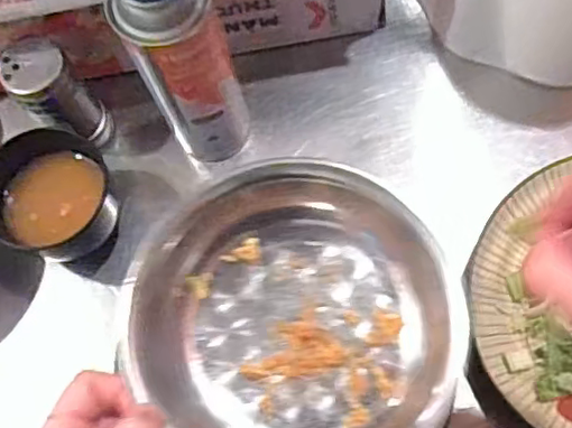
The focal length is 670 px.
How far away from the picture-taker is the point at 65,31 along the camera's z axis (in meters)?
0.597

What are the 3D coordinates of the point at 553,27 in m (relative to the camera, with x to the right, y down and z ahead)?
(0.215, -0.146, 0.550)

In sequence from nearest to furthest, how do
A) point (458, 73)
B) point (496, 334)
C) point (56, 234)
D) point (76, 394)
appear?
point (76, 394) < point (496, 334) < point (56, 234) < point (458, 73)

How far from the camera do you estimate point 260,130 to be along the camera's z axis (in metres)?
0.598

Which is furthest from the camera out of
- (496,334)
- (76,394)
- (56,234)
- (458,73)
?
(458,73)

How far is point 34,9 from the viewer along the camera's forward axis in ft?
1.716

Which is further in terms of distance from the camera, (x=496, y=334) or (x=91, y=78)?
(x=91, y=78)

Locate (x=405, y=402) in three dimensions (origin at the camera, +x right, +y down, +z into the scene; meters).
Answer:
(0.065, 0.102, 0.349)

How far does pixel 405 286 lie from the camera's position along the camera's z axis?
1.197 ft

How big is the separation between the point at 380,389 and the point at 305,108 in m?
0.309

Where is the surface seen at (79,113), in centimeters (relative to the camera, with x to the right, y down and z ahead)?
(-16.2, -7.5, 57.3)

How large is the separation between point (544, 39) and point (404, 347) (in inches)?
12.96

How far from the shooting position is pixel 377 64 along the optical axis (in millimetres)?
611

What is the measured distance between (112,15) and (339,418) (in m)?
0.289

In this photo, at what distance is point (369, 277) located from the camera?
1.243 ft

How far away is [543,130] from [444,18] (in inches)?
5.25

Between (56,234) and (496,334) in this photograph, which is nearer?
(496,334)

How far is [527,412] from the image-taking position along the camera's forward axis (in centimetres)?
45.6

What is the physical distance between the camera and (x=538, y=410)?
45.6 cm

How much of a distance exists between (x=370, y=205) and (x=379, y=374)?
94 millimetres

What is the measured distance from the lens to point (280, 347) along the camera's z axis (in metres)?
0.369

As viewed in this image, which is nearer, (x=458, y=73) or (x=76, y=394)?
(x=76, y=394)

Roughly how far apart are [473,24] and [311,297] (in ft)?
1.052
